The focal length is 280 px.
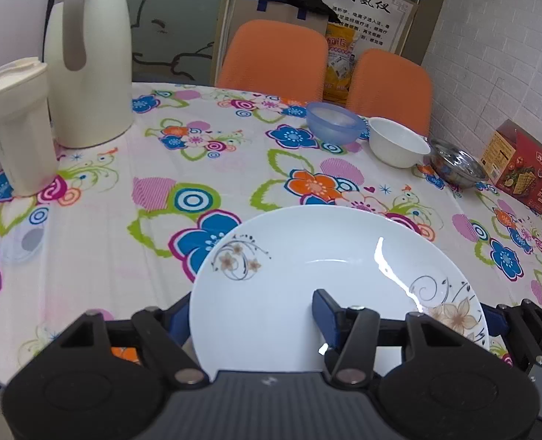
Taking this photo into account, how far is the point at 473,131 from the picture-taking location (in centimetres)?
82.8

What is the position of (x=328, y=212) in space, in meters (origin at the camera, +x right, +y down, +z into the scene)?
(0.040, -0.005, 0.191)

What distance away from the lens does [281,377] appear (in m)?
0.059

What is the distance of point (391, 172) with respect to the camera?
40.2cm

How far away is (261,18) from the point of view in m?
0.962

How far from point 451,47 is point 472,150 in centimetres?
57.1

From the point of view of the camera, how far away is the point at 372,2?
3.259 ft

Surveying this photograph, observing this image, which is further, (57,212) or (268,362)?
(57,212)

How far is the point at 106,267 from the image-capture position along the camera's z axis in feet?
0.642

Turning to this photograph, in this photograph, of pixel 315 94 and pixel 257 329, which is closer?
pixel 257 329

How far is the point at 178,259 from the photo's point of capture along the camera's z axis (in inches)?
8.59

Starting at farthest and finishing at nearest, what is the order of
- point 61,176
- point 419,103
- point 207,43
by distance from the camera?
point 207,43 → point 419,103 → point 61,176

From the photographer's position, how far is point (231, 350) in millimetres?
128

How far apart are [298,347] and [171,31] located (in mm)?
1611

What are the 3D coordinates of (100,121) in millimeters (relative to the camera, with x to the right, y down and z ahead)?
(-227, -133, 298)

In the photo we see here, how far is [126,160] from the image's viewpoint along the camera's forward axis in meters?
0.301

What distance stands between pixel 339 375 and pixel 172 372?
0.042 meters

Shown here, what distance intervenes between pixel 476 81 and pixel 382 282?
115.1cm

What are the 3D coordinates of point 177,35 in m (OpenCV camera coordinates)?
(-0.512, -1.016, 1.196)

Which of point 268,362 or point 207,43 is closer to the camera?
point 268,362

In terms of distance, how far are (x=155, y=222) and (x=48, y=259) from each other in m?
0.111

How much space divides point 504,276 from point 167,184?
459mm

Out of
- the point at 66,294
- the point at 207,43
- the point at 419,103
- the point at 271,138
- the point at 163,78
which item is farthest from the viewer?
the point at 163,78
